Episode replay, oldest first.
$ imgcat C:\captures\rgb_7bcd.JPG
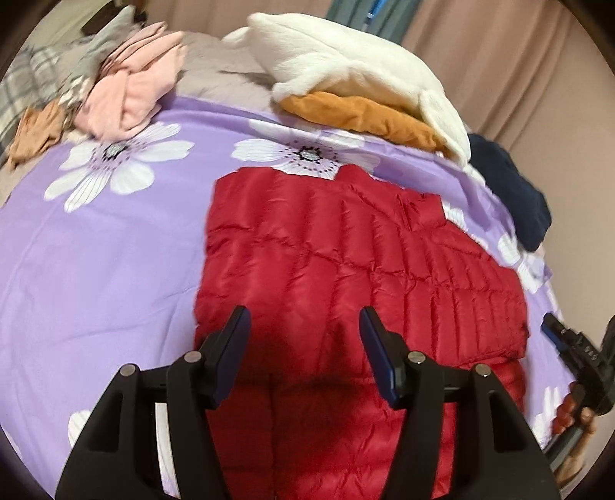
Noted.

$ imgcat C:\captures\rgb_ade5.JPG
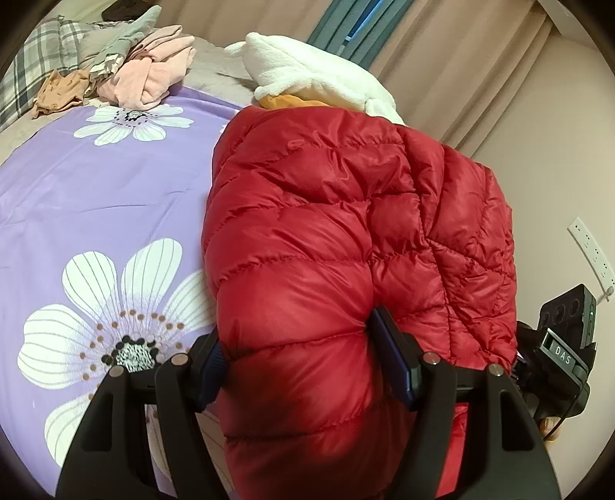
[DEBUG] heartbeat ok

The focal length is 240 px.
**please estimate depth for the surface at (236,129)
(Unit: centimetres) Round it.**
about 15 centimetres

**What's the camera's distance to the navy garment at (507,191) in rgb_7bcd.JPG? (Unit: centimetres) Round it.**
about 40 centimetres

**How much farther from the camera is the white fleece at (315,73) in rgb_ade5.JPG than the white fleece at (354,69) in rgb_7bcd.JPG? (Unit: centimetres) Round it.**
16 centimetres

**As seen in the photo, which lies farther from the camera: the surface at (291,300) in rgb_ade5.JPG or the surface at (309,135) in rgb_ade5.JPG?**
the surface at (309,135) in rgb_ade5.JPG

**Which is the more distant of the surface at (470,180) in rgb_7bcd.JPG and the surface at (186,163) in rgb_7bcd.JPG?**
the surface at (470,180) in rgb_7bcd.JPG

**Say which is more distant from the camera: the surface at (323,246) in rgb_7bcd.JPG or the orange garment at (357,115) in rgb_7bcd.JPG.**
the orange garment at (357,115) in rgb_7bcd.JPG

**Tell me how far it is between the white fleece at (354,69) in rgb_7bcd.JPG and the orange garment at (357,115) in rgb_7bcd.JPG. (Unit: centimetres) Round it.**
about 8 centimetres

